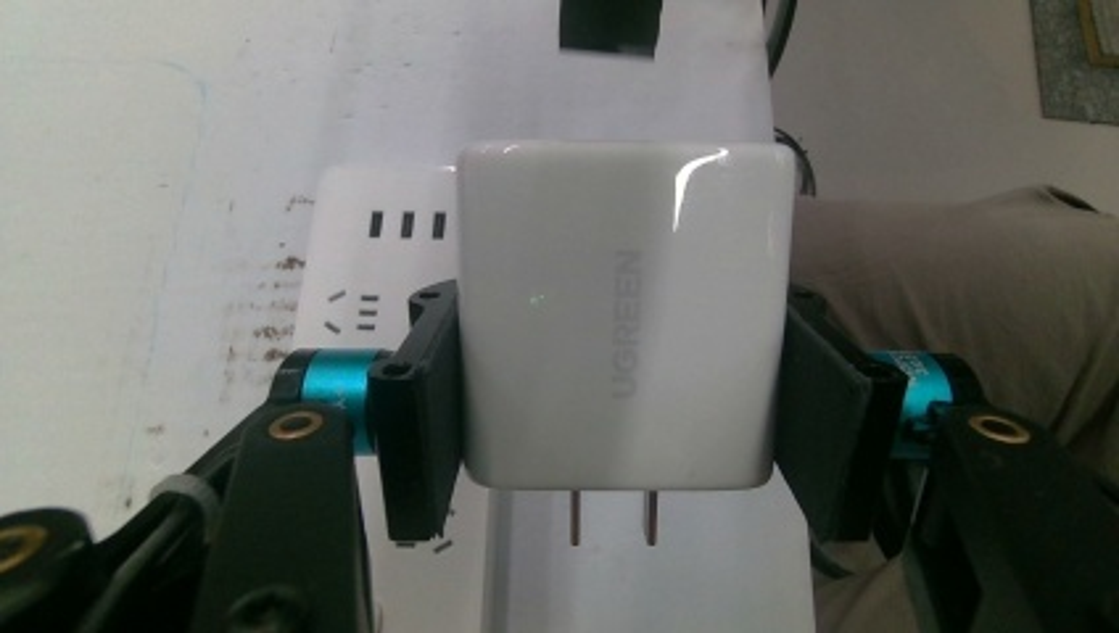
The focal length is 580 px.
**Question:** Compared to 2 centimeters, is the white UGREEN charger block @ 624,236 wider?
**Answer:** yes

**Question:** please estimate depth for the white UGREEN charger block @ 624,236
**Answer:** 8.6 centimeters

